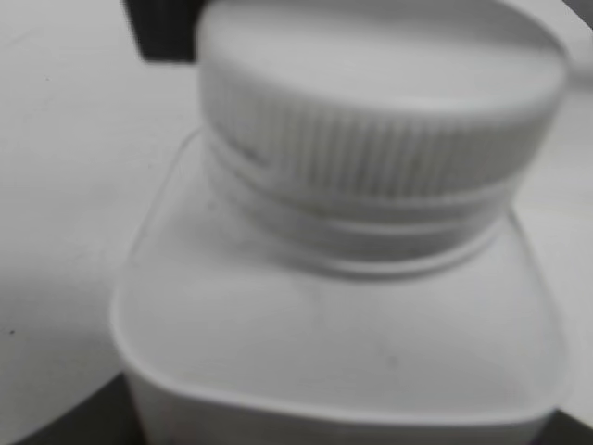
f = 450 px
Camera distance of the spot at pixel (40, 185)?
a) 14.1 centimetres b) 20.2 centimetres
b) 20.2 centimetres
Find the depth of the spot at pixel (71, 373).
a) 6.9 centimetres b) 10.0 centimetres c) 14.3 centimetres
c) 14.3 centimetres
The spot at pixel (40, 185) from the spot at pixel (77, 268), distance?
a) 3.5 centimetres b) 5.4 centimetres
b) 5.4 centimetres
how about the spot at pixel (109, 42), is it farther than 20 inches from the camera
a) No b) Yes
a) No
